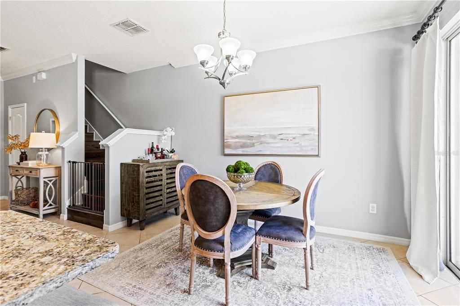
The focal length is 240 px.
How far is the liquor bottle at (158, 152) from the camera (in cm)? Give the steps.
Edge pixels: (158, 144), (158, 159)
Real span ≈ 23.0 cm
Span in the image = 159 - 144 = 15 px
Distance from the camera = focal length · real span / span in the image = 240 · 23.0 / 15 = 368.0 cm
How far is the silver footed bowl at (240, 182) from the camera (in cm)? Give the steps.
Edge pixels: (227, 177), (254, 177)
Real span ≈ 25.2 cm
Span in the image = 254 - 227 = 27 px
Distance from the camera = focal length · real span / span in the image = 240 · 25.2 / 27 = 224.0 cm
